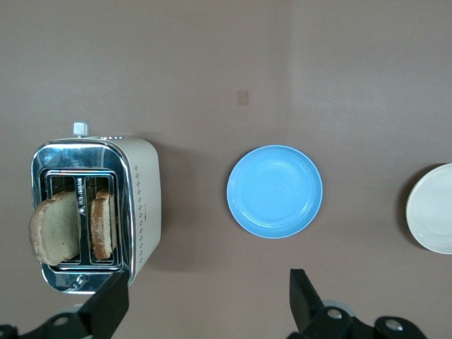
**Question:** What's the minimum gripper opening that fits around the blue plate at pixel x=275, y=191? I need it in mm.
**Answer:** Around 198 millimetres

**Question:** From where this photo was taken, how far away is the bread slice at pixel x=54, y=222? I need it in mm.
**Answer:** Around 396 millimetres

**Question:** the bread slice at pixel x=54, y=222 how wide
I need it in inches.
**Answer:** Around 3.0 inches

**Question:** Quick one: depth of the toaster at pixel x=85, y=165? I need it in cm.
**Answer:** Around 40.3 centimetres

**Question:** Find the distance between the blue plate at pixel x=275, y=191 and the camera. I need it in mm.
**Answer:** Around 585 millimetres

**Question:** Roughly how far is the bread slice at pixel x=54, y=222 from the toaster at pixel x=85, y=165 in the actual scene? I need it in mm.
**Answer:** Around 95 millimetres

